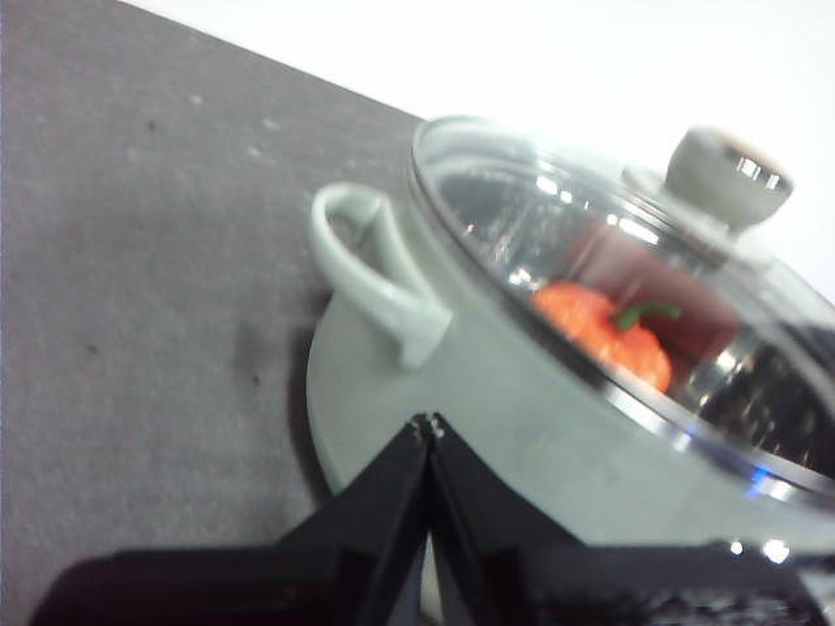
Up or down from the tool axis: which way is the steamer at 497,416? It's down in the gripper's frame.
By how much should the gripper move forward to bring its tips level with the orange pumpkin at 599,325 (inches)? Approx. 6.2in.
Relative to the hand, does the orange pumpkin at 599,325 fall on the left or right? That's right.
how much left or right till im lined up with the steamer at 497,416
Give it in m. It's 0.022m right.
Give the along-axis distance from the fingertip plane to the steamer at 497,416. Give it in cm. Something like 4.6cm.
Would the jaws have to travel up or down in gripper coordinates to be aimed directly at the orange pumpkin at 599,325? Shift down.
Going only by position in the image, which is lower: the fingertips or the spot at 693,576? In the image, the spot at 693,576 appears lower than the fingertips.
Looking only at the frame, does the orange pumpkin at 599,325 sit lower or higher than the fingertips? The orange pumpkin at 599,325 is higher in the frame.
